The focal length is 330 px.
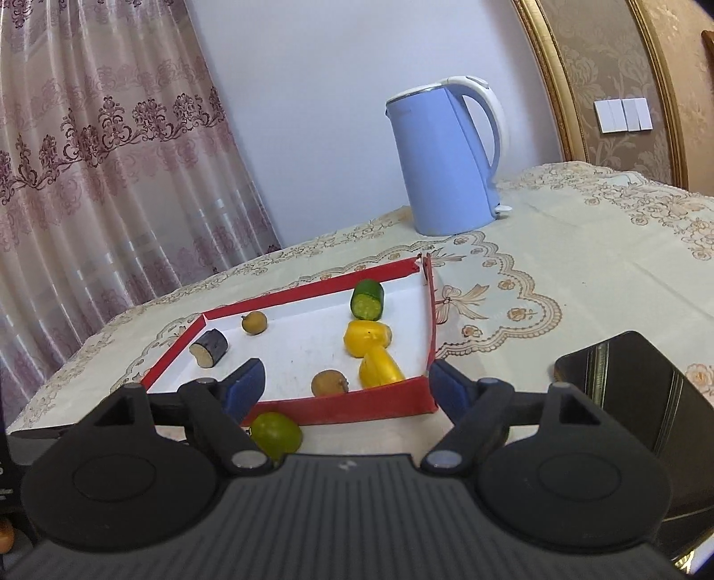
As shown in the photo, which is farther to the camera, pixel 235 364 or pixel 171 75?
pixel 171 75

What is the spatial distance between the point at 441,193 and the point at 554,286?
24.6 cm

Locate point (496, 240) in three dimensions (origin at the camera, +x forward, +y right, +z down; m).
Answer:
(0.409, 0.200, -0.057)

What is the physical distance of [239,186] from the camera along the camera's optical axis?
4.606 ft

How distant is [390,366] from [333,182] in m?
1.130

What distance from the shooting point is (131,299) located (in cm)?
95.0

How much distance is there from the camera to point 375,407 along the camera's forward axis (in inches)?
8.10

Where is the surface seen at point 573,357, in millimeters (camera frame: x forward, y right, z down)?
(181, 152, 50)

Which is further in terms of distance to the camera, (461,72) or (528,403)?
(461,72)

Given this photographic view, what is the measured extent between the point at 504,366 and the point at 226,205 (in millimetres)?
1354

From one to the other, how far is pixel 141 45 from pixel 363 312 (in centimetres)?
147.4

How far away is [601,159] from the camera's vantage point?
2.153 feet

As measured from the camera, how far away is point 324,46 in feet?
3.152

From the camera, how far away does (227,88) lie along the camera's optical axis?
1215 millimetres

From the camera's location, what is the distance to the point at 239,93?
1206mm

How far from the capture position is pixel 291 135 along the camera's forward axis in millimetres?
1219

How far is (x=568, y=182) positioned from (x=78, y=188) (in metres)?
1.330

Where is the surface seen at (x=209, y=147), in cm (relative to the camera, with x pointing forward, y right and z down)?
(126.3, -58.9, -58.0)

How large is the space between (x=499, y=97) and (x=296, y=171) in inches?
32.69

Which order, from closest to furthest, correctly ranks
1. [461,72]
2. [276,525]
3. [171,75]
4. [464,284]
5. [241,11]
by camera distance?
1. [276,525]
2. [464,284]
3. [461,72]
4. [241,11]
5. [171,75]

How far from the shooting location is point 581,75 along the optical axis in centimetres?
57.2

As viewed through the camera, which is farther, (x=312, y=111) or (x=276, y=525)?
(x=312, y=111)

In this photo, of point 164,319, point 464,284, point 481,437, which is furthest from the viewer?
point 164,319
